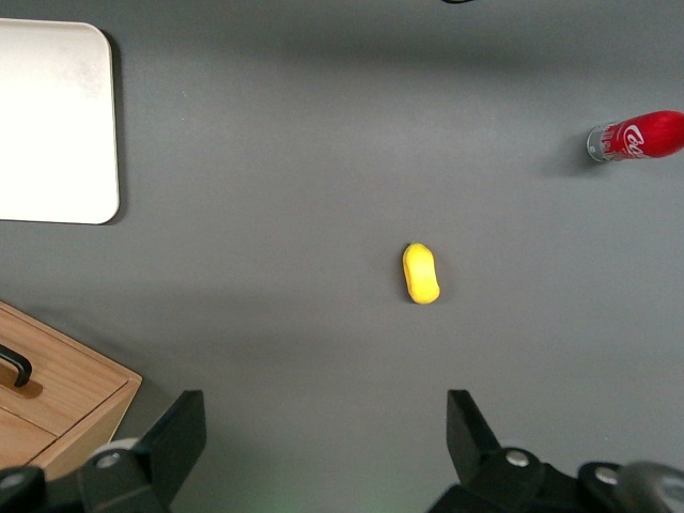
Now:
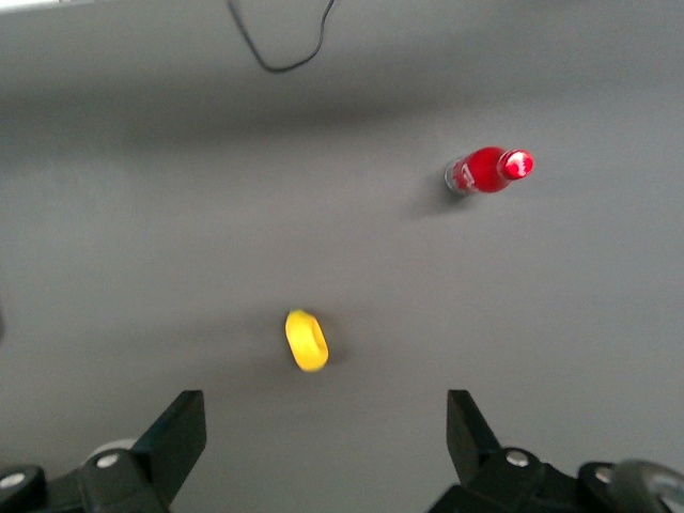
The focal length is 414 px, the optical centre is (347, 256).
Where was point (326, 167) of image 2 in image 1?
[476, 108]
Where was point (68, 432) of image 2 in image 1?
[169, 321]
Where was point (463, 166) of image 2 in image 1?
[628, 127]
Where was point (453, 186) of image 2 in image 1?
[598, 150]
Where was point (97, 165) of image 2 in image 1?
[253, 62]
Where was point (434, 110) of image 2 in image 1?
[593, 72]
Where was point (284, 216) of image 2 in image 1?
[424, 149]
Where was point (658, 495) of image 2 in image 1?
on the gripper
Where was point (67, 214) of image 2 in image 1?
[213, 106]
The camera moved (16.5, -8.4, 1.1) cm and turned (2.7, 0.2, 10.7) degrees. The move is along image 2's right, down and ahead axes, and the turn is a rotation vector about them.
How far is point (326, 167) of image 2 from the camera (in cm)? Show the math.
Match in image 1: (476, 108)
Lens distortion: small
Without the rotation = (476, 108) rotated by (-2.7, -0.2, -10.7) degrees = (445, 109)
Parallax in x = 445 - 326 = 119 px
Pixels from centre = 445 - 347 = 98 px
Depth = (focal length * move right - pixels from centre * move ahead) / parallax = (414 * 16.5 - 98 * 1.1) / 119 = (6831 - 107.8) / 119 = 6723.2 / 119 = 56.5 cm
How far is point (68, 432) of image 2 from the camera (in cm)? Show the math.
Match in image 1: (169, 321)
Lens distortion: small
Without the rotation = (169, 321) rotated by (-2.7, -0.2, -10.7) degrees = (183, 374)
Parallax in x = 183 - 68 = 115 px
Pixels from centre = 183 - 347 = -164 px
Depth = (focal length * move right - pixels from centre * move ahead) / parallax = (414 * 16.5 - (-164) * 1.1) / 115 = (6831 - (-180.4)) / 115 = 7011.4 / 115 = 61.0 cm
